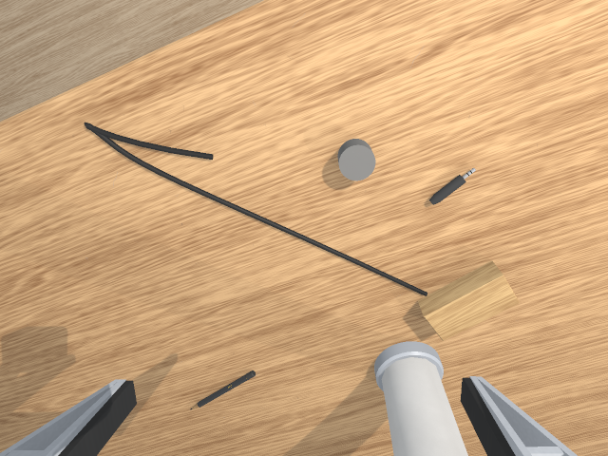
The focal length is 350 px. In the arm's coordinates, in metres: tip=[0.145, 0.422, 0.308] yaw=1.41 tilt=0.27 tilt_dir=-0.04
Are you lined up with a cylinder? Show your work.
Cylinder: pixel (356, 160)
Where the gripper would land: (314, 143)
Error right in the picture ≈ 0.038 m
Error up in the picture ≈ -0.009 m
Picture right, in the arm's axes = (cos(yaw), sin(yaw)) = (cos(1.41), sin(1.41)) = (0.160, 0.987)
Picture up, in the arm's axes = (-sin(yaw), cos(yaw)) = (-0.987, 0.160)
Move = error right · picture right + error up · picture up = 0.038 · (0.160, 0.987) + (-0.009) · (-0.987, 0.160) = (0.015, 0.036) m
Target = tip + move = (0.145, 0.422) + (0.015, 0.036) = (0.160, 0.458) m
Distance to move = √(0.015² + 0.036²) = 0.039 m
Lined up (within 0.02 m)? 0.039 ≥ 0.02, so no
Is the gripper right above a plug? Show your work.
Plug: pixel (450, 187)
Where the gripper would land: (314, 143)
Error right in the picture ≈ 0.133 m
Error up in the picture ≈ -0.043 m
Picture right, in the arm's axes = (cos(yaw), sin(yaw)) = (cos(1.41), sin(1.41)) = (0.160, 0.987)
Picture up, in the arm's axes = (-sin(yaw), cos(yaw)) = (-0.987, 0.160)
Move = error right · picture right + error up · picture up = 0.133 · (0.160, 0.987) + (-0.043) · (-0.987, 0.160) = (0.064, 0.124) m
Target = tip + move = (0.145, 0.422) + (0.064, 0.124) = (0.209, 0.546) m
Distance to move = √(0.064² + 0.124²) = 0.140 m
Lined up (within 0.02 m)? 0.140 ≥ 0.02, so no
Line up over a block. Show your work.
Block: pixel (467, 301)
Where the gripper would land: (314, 143)
Error right in the picture ≈ 0.165 m
Error up in the picture ≈ -0.172 m
Picture right, in the arm's axes = (cos(yaw), sin(yaw)) = (cos(1.41), sin(1.41)) = (0.160, 0.987)
Picture up, in the arm's axes = (-sin(yaw), cos(yaw)) = (-0.987, 0.160)
Move = error right · picture right + error up · picture up = 0.165 · (0.160, 0.987) + (-0.172) · (-0.987, 0.160) = (0.196, 0.135) m
Target = tip + move = (0.145, 0.422) + (0.196, 0.135) = (0.341, 0.557) m
Distance to move = √(0.196² + 0.135²) = 0.238 m
Lined up before moving (within 0.02 m)? 0.238 ≥ 0.02, so no
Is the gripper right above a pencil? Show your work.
Pencil: pixel (225, 389)
Where the gripper would land: (314, 143)
Error right in the picture ≈ -0.134 m
Error up in the picture ≈ -0.335 m
Picture right, in the arm's axes = (cos(yaw), sin(yaw)) = (cos(1.41), sin(1.41)) = (0.160, 0.987)
Picture up, in the arm's axes = (-sin(yaw), cos(yaw)) = (-0.987, 0.160)
Move = error right · picture right + error up · picture up = -0.134 · (0.160, 0.987) + (-0.335) · (-0.987, 0.160) = (0.309, -0.186) m
Target = tip + move = (0.145, 0.422) + (0.309, -0.186) = (0.454, 0.236) m
Distance to move = √(0.309² + (-0.186)²) = 0.361 m
Lined up (within 0.02 m)? 0.361 ≥ 0.02, so no
